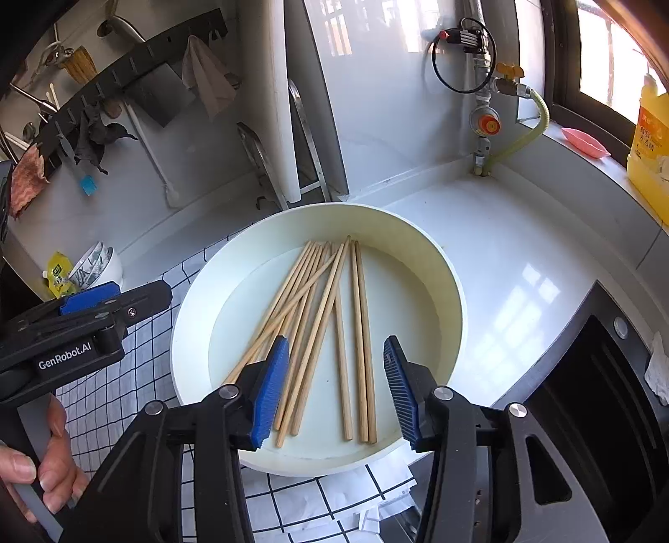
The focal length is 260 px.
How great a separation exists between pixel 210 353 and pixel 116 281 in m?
0.37

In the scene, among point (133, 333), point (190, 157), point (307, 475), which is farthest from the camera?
point (190, 157)

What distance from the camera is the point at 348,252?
322 millimetres

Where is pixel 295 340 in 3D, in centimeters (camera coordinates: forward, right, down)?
(25.6, -4.1, 5.7)

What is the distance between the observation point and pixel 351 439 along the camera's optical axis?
0.625ft

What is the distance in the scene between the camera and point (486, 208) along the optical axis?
1.201 feet

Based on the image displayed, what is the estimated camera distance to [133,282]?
17.36 inches

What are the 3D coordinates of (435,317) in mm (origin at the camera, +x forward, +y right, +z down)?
(248, 102, 33)

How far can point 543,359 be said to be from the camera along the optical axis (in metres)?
0.21

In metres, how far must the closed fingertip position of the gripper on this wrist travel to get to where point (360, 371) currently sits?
0.11

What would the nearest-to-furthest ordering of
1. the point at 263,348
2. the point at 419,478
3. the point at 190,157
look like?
the point at 419,478 < the point at 263,348 < the point at 190,157

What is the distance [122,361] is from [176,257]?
9.37 inches

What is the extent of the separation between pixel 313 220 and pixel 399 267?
0.12 meters

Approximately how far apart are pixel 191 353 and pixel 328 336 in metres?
0.15

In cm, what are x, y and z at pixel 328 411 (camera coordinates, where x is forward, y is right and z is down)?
(21.2, -0.6, 11.4)

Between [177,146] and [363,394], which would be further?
[177,146]

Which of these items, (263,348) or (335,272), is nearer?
(263,348)

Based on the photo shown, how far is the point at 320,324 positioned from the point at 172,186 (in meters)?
0.46

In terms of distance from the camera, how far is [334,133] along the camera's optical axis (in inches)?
11.72

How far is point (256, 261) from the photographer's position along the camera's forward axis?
0.33 m

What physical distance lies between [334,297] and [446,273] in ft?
0.40

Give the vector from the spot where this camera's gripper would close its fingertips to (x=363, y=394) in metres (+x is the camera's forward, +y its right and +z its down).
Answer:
(0.082, 0.024, 0.060)

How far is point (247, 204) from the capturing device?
50.1 centimetres

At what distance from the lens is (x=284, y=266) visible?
12.97 inches

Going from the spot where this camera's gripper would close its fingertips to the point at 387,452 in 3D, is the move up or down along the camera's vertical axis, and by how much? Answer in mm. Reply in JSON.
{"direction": "down", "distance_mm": 73}

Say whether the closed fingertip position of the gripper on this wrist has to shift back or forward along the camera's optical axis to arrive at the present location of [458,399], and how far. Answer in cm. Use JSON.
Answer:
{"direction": "back", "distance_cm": 5.8}

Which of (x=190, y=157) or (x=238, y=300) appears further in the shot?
(x=190, y=157)
